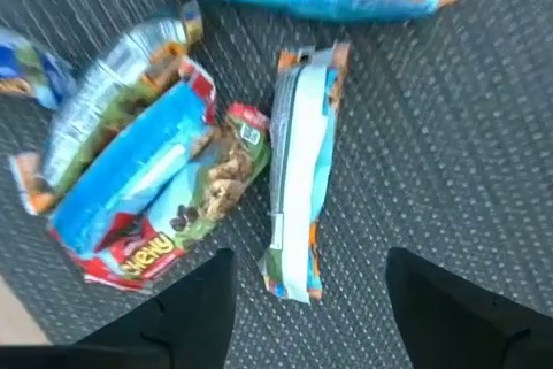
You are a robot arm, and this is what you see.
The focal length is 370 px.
Question: Determine the displacement, expressed in the gripper frame, that brings the fingertips to the orange-edged blue bar at (x=297, y=173). Give it in centimetres. A rough figure will do. Return JSON. Positive means right and down and forward.
Answer: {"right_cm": -1, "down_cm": -1, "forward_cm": 8}

Question: Which way, and how far, should the hand shift sideways to be centered on the red-and-blue bar at (x=154, y=189)? Give it in centimetres. A rough figure will do. Return JSON. Use signs: + is right.
Answer: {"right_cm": -8}

